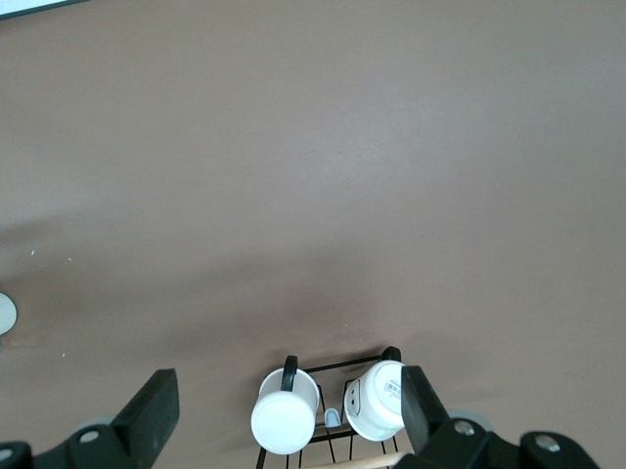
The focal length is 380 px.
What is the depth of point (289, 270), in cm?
62.9
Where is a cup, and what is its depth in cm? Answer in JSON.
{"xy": [286, 407], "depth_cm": 50.3}
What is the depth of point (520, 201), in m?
0.609
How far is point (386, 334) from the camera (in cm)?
63.8
